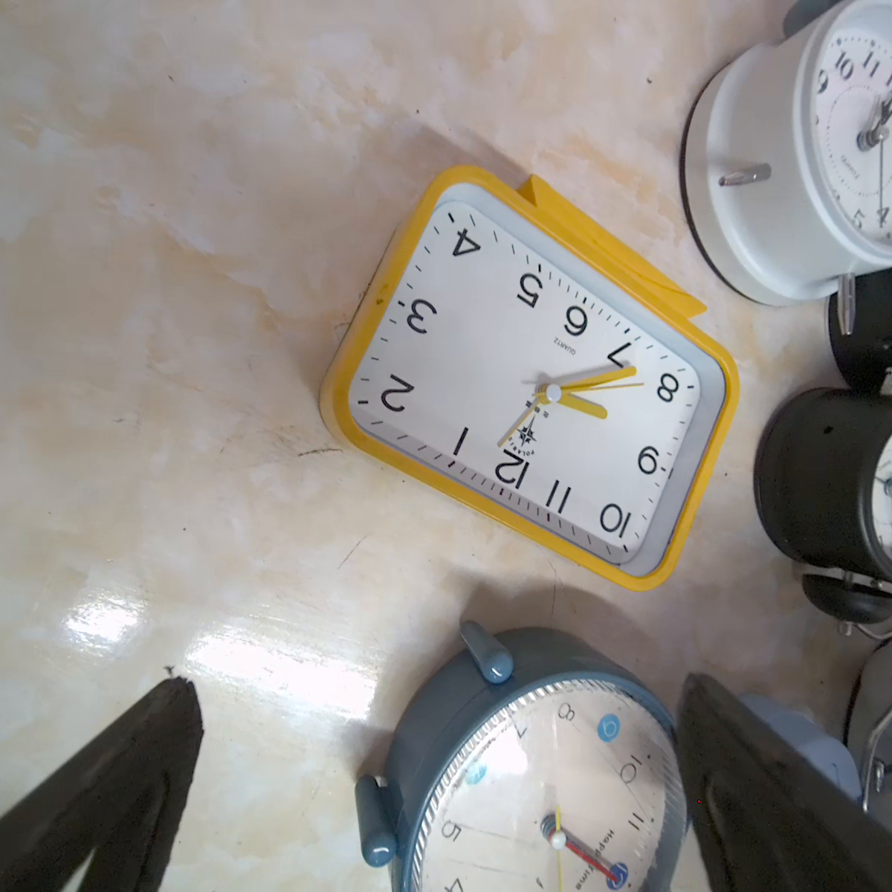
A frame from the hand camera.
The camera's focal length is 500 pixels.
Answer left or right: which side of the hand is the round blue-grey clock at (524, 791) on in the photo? right
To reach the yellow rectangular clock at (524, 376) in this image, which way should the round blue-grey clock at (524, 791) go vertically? up
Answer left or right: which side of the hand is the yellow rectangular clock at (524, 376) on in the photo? right
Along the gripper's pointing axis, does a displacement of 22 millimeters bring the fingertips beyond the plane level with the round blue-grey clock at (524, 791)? nope
